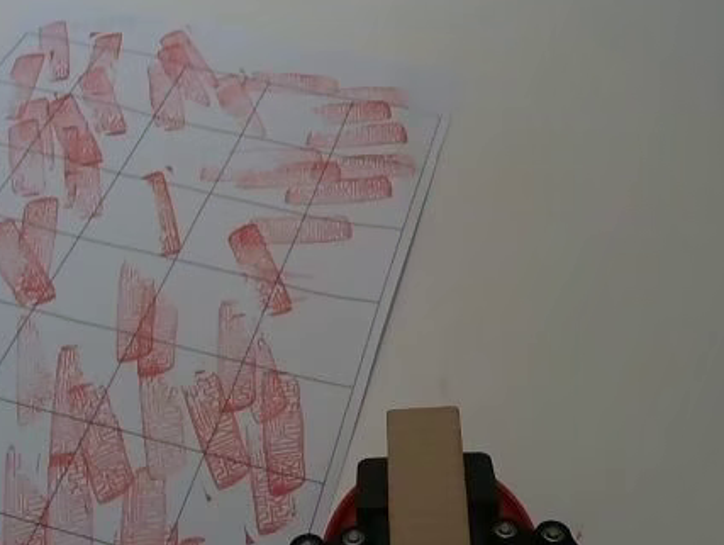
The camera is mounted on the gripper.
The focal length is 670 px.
Has the spot at (272, 85) got more than 63 centimeters of space between it and the camera? Format: JSON -> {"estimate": false}
Nearer to camera: the spot at (350, 442), or the spot at (526, 175)? Format: JSON -> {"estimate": "spot at (350, 442)"}
I want to know how far the spot at (329, 172) is from the camera. Measure in centimetres. Format: JSON -> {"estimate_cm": 27.1}
Depth-wise, which is further back, the spot at (48, 50) or the spot at (350, 213)? Format: JSON -> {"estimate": "spot at (48, 50)"}
Find the real distance, not the image one, between the spot at (329, 172) and the spot at (350, 442). Measure in centimetres. Format: JSON -> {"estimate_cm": 11.2}
The spot at (151, 291) — depth? Measure in centimetres. Format: JSON -> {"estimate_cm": 24.3}
What's the spatial distance between the spot at (526, 175) and the spot at (48, 50)? Measure in centimetres. Format: JSON -> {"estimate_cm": 21.7}
Give an estimate of the distance between the spot at (151, 291) and the spot at (272, 85). Measure in centimetres. Format: JSON -> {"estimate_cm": 10.8}
